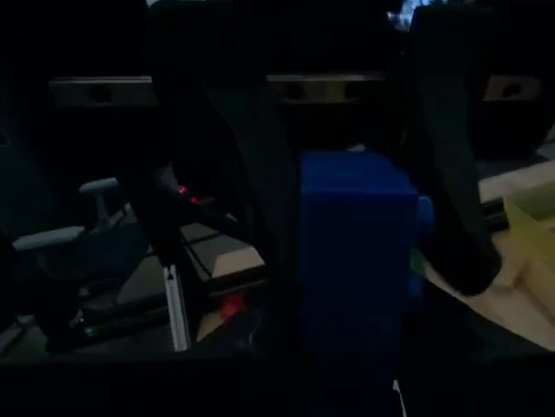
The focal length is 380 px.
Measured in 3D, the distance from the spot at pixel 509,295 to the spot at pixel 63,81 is 54 cm.
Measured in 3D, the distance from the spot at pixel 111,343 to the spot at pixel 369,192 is 72 cm.
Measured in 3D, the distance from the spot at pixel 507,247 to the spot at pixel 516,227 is 5 cm.
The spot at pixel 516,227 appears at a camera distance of 58 cm.
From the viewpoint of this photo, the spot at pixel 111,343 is 67 cm away.
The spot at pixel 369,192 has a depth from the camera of 7 cm.
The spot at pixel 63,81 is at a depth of 12 cm.
